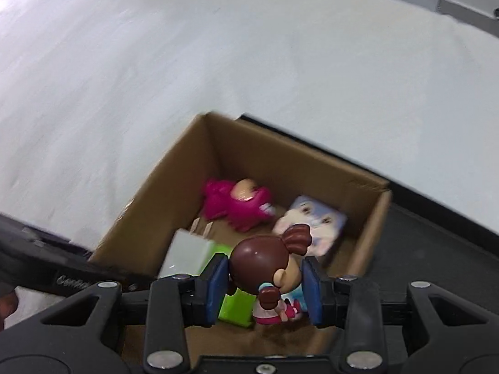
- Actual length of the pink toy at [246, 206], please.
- approximately 2.5 inches
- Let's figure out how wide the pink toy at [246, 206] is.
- approximately 1.7 inches
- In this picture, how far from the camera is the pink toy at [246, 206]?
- approximately 11.3 inches
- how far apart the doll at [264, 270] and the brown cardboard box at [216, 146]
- approximately 7.3 inches
